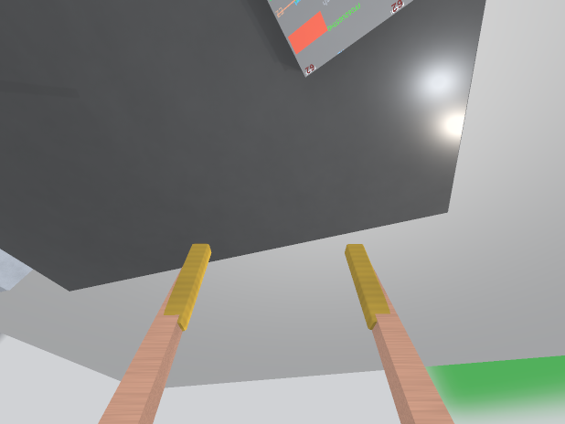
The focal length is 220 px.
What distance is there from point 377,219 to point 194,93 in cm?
37.1

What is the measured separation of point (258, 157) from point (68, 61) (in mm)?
262

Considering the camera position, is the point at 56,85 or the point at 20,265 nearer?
the point at 56,85

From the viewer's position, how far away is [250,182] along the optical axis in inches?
14.59

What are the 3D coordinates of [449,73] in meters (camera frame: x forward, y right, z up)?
(0.269, 0.209, 0.174)

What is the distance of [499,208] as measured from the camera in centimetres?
148.0

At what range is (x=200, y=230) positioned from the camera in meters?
0.443

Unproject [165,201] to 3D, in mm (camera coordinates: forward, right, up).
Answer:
(399, -216, 20)

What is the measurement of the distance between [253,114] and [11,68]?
31.0 centimetres

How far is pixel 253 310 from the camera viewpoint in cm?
238.0

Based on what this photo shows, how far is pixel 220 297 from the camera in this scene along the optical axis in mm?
2230

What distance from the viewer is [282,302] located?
226.6 centimetres

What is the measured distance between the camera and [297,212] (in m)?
0.410

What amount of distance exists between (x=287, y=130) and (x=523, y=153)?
166.6cm

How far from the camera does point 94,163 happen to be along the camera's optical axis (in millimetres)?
352

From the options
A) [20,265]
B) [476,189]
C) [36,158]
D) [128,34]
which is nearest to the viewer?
[128,34]

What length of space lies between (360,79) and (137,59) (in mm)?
280

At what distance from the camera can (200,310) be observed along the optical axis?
2.398 metres

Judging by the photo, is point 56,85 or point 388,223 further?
point 388,223

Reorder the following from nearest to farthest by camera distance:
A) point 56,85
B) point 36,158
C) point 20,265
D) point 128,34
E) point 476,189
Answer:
point 128,34
point 56,85
point 36,158
point 20,265
point 476,189

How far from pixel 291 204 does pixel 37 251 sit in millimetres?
590

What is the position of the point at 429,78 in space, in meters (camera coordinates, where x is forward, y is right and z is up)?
(0.272, 0.186, 0.170)
